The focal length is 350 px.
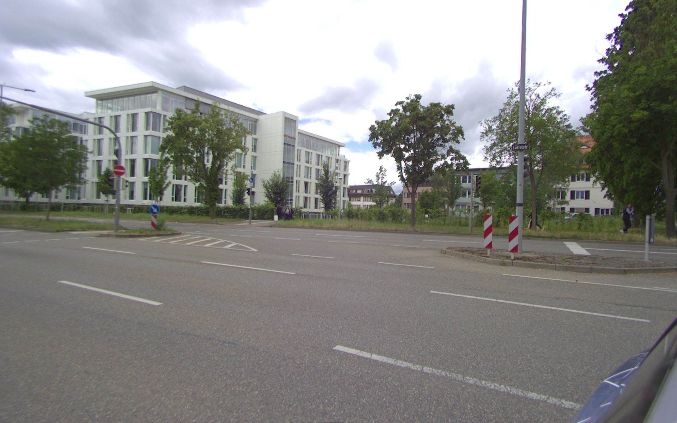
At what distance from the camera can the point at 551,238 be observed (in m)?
17.5

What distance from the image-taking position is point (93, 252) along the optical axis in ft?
34.4

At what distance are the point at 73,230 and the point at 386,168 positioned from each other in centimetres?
2743

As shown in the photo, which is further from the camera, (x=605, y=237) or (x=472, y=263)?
(x=605, y=237)

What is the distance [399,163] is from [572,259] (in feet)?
48.2

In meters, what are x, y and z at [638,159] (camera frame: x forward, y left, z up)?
(21.83, -19.00, 2.90)

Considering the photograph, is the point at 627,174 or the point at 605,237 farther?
the point at 627,174

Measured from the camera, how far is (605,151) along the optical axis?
2409 centimetres

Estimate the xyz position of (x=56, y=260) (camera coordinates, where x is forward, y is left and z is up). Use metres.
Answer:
(8.85, 7.02, -1.29)

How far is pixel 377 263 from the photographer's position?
9389mm

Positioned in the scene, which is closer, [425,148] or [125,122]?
[425,148]

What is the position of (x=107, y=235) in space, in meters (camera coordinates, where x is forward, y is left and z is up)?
(16.48, 10.68, -1.26)

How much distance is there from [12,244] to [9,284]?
7.79m

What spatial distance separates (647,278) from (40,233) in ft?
75.6

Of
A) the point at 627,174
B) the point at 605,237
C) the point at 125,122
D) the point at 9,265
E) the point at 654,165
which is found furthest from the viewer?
the point at 125,122

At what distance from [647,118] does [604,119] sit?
5.84 feet

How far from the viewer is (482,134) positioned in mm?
21091

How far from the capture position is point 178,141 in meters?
29.4

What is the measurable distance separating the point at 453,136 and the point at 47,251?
20902 millimetres

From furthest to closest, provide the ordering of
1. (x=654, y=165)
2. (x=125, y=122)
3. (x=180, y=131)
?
(x=125, y=122), (x=180, y=131), (x=654, y=165)

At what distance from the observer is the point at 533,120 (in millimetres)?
17869

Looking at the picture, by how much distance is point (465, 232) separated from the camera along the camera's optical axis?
64.4 feet

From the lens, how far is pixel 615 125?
17259 mm
